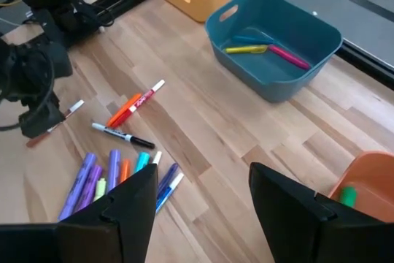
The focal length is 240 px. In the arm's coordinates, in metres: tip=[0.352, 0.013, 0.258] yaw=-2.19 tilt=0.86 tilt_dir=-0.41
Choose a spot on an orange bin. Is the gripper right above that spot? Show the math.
Orange bin: at (376, 182)
Where the gripper would land: (233, 228)
Error right in the image ~ 0.200 m
Error up in the image ~ 0.054 m
Image right, in the arm's axes = (cos(yaw), sin(yaw)) = (cos(-2.19), sin(-2.19)) = (-0.580, -0.814)
Image up, in the arm's axes = (-sin(yaw), cos(yaw)) = (0.814, -0.580)
Move = error right * image right + error up * image up = 0.200 * (-0.580, -0.814) + 0.054 * (0.814, -0.580) = (-0.072, -0.194) m
Target = tip + move = (0.352, 0.013) + (-0.072, -0.194) = (0.280, -0.181) m
Length of the move = sqrt((-0.072)**2 + (-0.194)**2) = 0.207 m
Lined up (within 0.02 m)? 0.207 >= 0.02, so no
